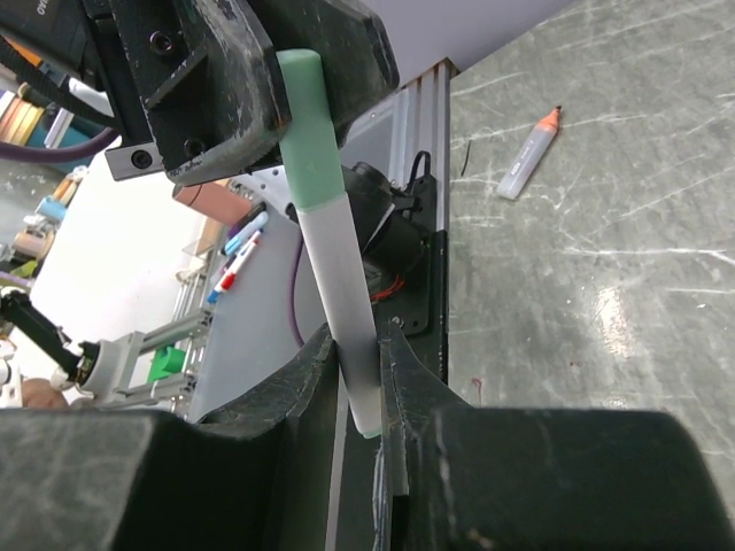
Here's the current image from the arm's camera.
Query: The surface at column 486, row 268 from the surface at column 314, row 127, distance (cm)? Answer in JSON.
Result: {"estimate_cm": 36.6}
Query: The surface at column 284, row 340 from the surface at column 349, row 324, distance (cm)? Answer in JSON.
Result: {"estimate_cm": 52.7}
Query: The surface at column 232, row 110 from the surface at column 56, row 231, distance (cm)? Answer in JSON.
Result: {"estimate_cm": 248.0}
